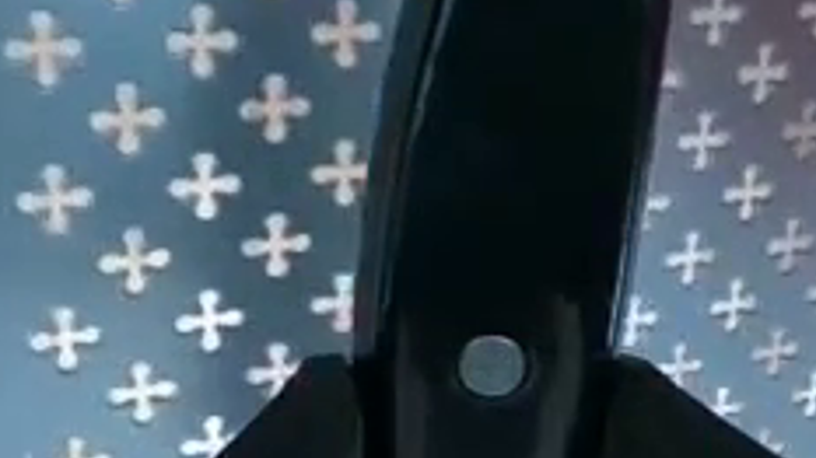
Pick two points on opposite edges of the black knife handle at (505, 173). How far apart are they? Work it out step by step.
Actual span ≈ 2.0 cm
Endpoints: (377, 155), (640, 193)
Span in the image = √((640 - 377)² + (193 - 155)²) = 266 px
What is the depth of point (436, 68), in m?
0.08
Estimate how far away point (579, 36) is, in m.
0.08
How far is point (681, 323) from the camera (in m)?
0.14
